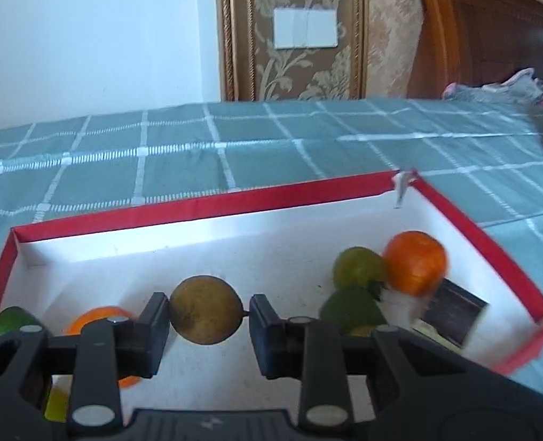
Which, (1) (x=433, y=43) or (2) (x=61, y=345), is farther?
(1) (x=433, y=43)

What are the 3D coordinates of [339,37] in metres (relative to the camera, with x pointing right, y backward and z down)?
(0.178, -0.887, -0.439)

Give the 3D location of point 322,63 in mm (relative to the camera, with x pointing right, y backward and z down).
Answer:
(131, -897, -373)

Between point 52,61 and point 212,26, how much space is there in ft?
1.115

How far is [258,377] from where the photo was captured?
7.69 inches

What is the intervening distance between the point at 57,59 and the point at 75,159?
40.8 centimetres

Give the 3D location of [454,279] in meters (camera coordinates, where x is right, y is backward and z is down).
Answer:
(0.134, -0.265, 0.043)

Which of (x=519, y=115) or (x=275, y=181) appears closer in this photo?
(x=275, y=181)

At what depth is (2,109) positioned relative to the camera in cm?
65.1

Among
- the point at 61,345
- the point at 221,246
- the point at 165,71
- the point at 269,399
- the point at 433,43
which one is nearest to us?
the point at 61,345

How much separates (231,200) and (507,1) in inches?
61.20

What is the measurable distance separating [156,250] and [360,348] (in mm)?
211

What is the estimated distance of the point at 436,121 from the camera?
0.577 metres

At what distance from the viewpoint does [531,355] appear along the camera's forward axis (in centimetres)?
18.4

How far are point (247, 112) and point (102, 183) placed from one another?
0.864 feet

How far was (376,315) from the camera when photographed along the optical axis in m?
0.200

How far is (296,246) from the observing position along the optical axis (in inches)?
11.40

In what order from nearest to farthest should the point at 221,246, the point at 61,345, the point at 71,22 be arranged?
the point at 61,345, the point at 221,246, the point at 71,22

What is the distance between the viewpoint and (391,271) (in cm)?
24.7

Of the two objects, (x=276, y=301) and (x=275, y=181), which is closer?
(x=276, y=301)

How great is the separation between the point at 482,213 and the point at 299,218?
189 millimetres

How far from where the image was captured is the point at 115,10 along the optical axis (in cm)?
68.0

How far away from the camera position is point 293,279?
261 mm
